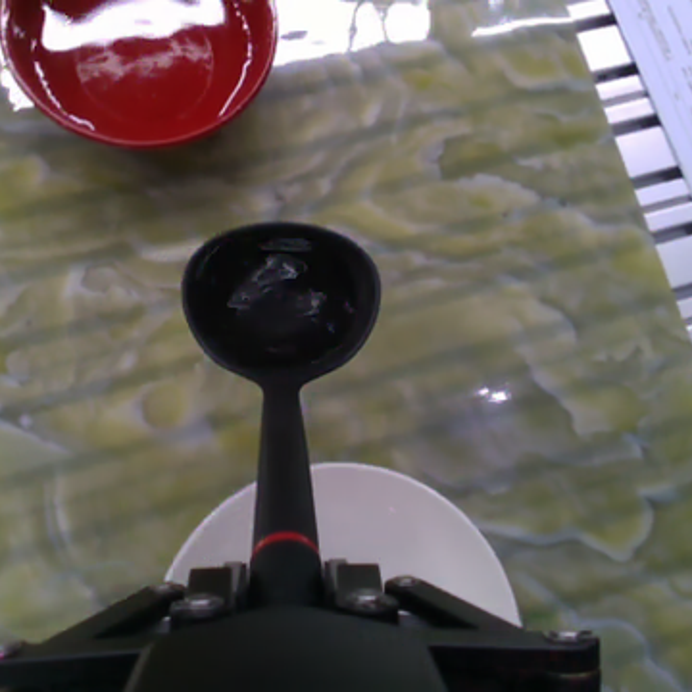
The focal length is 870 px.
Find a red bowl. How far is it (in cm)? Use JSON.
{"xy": [139, 70], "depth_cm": 55.3}
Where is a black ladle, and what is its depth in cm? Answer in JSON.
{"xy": [281, 287], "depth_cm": 29.5}
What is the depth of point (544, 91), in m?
0.594
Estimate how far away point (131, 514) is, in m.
0.503
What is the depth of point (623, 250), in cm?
57.4
